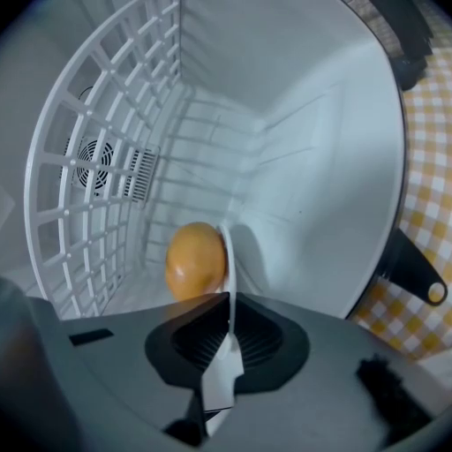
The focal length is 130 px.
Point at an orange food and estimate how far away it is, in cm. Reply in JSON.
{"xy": [194, 259], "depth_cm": 9.8}
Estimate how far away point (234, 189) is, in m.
0.211
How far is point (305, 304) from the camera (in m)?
0.075
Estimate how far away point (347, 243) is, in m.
0.061
